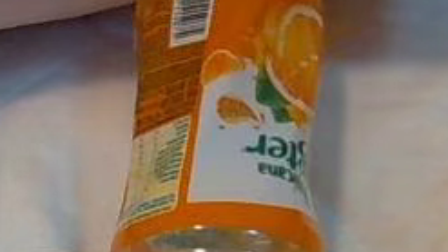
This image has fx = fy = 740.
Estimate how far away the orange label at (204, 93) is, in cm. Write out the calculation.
Real size ≈ 4.7 cm
Endpoints: (139, 90), (317, 100)
Size in the image = √((317 − 139)² + (100 − 90)²) = 178 px
Distance = focal length × real size ÷ size in the image = 740 × 4.7 ÷ 178 = 19.5 cm
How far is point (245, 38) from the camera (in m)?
0.19
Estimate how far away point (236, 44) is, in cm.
18.6
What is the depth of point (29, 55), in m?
0.24
